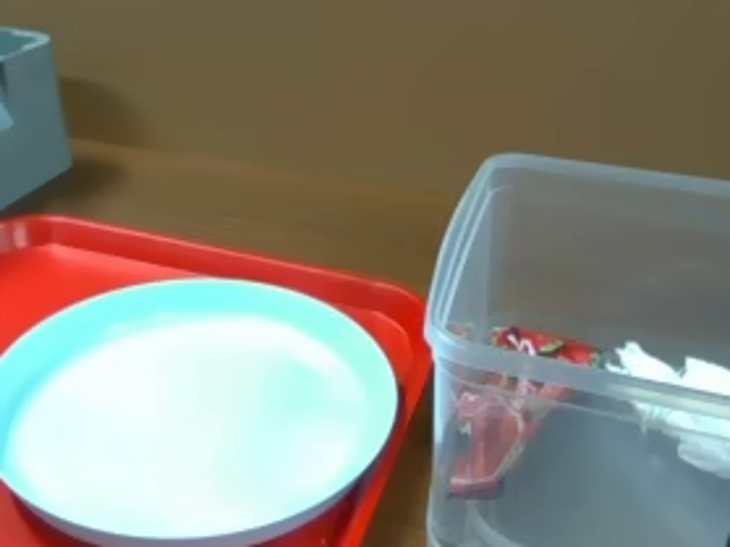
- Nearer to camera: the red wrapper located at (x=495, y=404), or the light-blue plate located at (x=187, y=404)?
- The nearer to the camera, of the red wrapper located at (x=495, y=404) and the light-blue plate located at (x=187, y=404), is the red wrapper.
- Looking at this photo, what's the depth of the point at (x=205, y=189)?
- Relative to the camera, the point at (x=205, y=189) sits at a depth of 62.0 centimeters.
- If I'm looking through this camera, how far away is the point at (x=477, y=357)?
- The estimated depth of the point at (x=477, y=357) from the camera is 27.9 centimeters.
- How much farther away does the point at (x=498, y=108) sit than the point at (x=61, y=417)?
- The range offset of the point at (x=498, y=108) beyond the point at (x=61, y=417) is 21.6 centimeters.
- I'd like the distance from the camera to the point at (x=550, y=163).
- Relative to the camera, the point at (x=550, y=163) sits at a depth of 41.6 centimeters.
